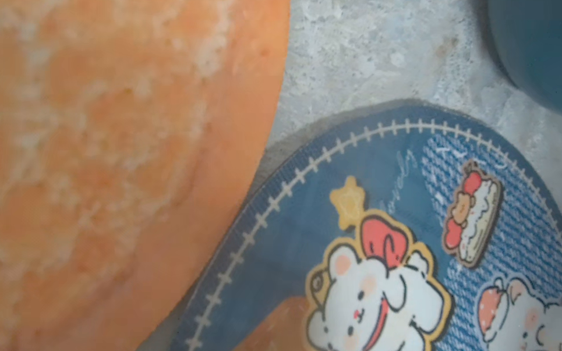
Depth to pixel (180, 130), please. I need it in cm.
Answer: 9
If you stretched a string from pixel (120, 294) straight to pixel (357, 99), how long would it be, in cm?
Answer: 8
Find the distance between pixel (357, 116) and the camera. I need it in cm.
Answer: 12
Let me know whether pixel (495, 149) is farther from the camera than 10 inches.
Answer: no
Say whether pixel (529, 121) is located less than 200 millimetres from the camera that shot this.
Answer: yes
